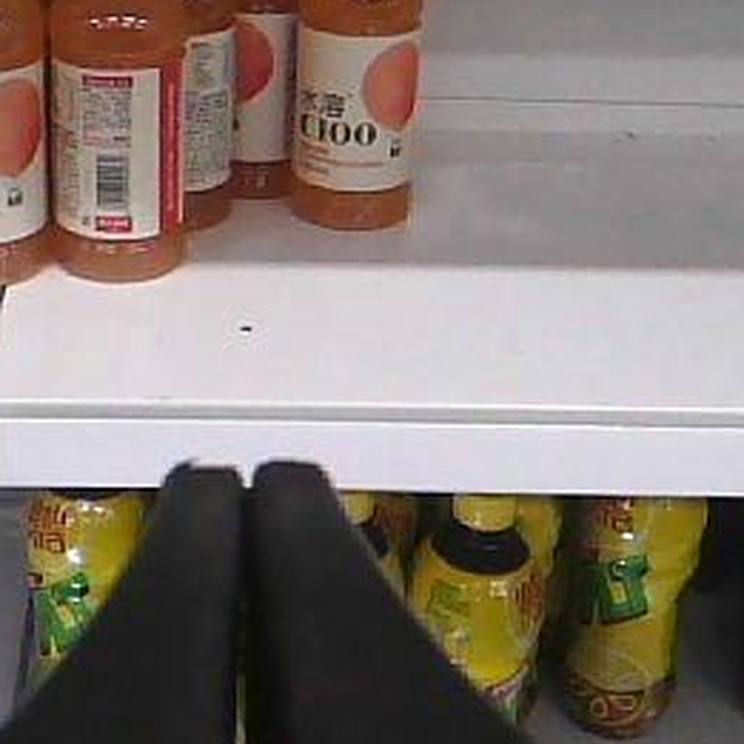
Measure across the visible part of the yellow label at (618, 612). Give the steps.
Physical size ≈ 5.8 cm
Opposite edges: (570, 607), (677, 619)
Apparent size = sqrt((677 - 570)^2 + (619 - 607)^2) = 108 px
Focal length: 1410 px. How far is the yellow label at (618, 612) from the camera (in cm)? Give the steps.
Depth = focal length * physical size / apparent size = 1410 * 5.8 / 108 = 75.7 cm
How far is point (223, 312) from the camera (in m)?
0.644
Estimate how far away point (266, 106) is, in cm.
74.3
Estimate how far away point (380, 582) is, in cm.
9.3
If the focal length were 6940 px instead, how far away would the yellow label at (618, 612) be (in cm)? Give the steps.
Depth = focal length * physical size / apparent size = 6940 * 5.8 / 108 = 372.7 cm
